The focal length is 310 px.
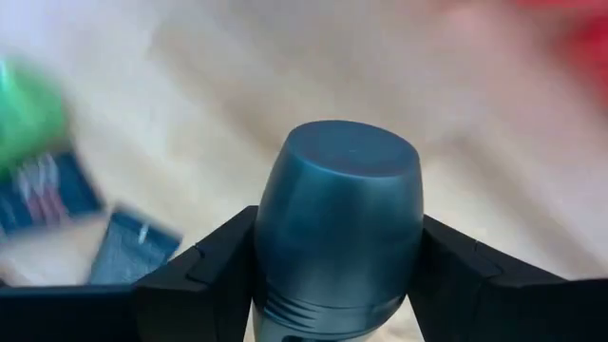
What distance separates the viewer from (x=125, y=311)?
0.035 meters

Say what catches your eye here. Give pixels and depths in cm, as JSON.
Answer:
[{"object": "small grey-blue bottle", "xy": [337, 218], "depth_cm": 7.1}]

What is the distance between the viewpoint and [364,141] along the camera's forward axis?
8.8 centimetres

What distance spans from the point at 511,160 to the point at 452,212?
0.045 m

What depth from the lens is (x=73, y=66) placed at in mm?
174

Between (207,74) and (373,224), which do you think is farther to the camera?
(207,74)

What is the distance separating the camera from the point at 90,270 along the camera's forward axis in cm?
19.9

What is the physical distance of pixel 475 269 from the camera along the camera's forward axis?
0.067 metres

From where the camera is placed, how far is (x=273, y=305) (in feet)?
0.261

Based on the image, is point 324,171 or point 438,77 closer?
point 324,171

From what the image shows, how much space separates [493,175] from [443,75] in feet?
0.219

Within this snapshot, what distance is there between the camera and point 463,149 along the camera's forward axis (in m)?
0.178

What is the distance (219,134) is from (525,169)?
181 mm

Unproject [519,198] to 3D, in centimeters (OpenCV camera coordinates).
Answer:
(13.0, 1.6, 18.4)

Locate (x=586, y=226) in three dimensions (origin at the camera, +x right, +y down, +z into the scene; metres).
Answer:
(0.173, 0.034, 0.187)

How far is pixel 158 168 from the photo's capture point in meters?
0.186

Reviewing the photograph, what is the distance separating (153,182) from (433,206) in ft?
0.563
